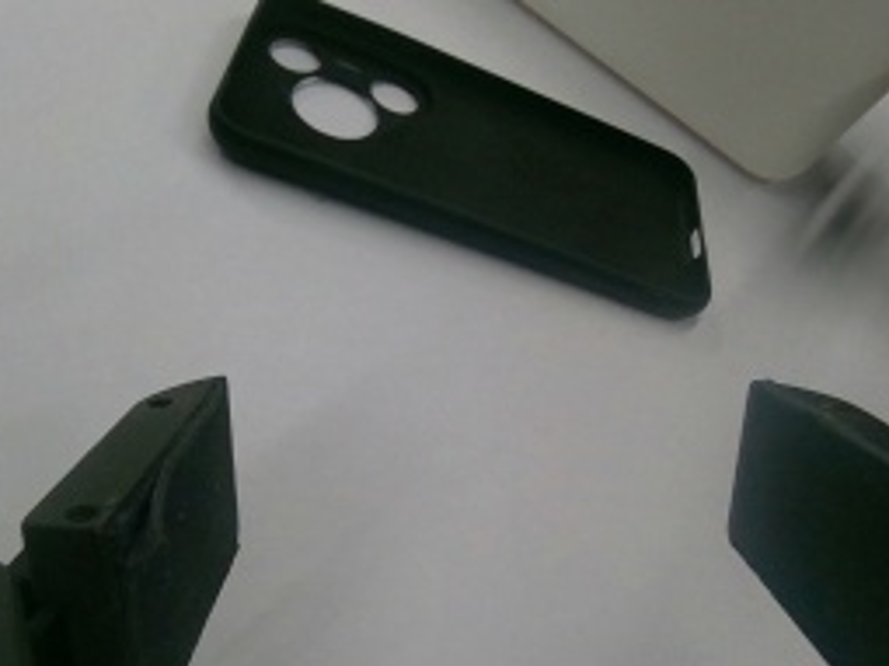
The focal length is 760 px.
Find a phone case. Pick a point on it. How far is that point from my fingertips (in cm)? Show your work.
Where the fingertips would meet: at (475, 432), depth: about 11.2 cm
Phone case: at (493, 165), depth: about 25.3 cm
Ahead = object depth - fingertip depth = 25.3 - 11.2 = 14.1 cm
Right of the fingertips: about 1.9 cm
Down from the fingertips: about -8.7 cm
Distance = sqrt(ahead^2 + right^2 + down^2) = sqrt(14.1^2 + 1.9^2 + (-8.7)^2) = 16.7 cm
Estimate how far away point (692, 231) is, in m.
0.268
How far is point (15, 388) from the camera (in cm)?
16.3
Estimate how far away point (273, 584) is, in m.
0.160
